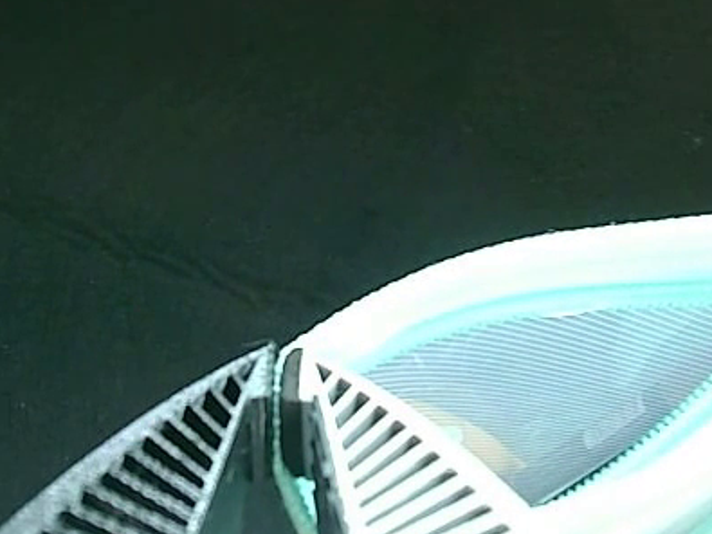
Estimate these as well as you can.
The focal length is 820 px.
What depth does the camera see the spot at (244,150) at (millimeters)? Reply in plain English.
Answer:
The camera is 439 millimeters from the spot at (244,150).
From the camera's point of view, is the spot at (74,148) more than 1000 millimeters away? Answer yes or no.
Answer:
no
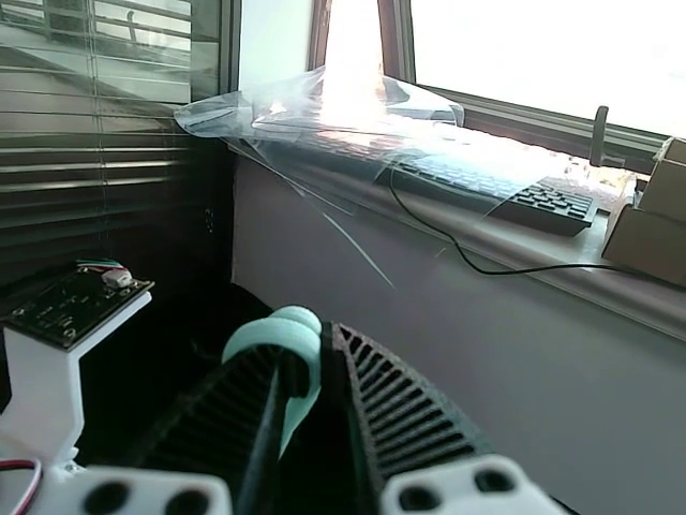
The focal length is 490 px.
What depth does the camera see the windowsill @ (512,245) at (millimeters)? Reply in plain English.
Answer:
The camera is 457 millimeters from the windowsill @ (512,245).
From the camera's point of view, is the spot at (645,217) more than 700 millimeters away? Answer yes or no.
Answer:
no
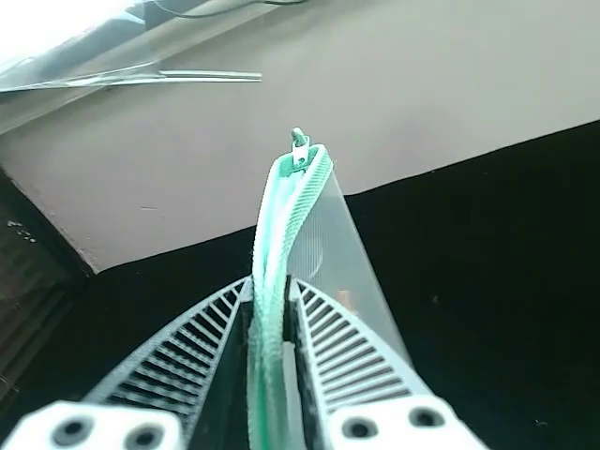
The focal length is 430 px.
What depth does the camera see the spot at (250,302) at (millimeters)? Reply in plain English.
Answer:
The camera is 129 millimeters from the spot at (250,302).
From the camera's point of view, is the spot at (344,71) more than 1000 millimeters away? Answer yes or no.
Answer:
no
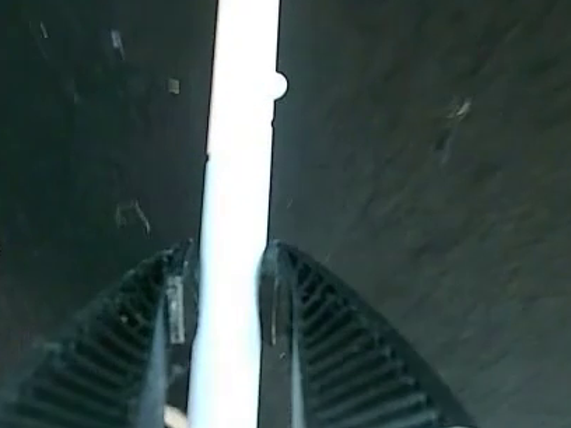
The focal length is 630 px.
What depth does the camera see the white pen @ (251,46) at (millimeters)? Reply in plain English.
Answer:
The camera is 142 millimeters from the white pen @ (251,46).
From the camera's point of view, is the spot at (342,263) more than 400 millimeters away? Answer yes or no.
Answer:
no
